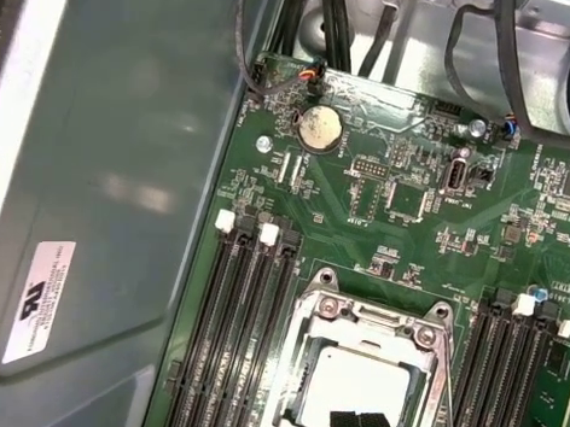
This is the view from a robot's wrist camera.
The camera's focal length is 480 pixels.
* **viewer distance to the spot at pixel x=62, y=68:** 0.107 meters.
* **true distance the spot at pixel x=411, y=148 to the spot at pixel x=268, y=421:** 0.144 meters.
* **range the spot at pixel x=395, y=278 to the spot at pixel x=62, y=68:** 0.162 meters.
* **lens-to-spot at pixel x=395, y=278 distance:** 0.219 meters.
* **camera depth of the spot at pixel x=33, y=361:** 0.127 meters.
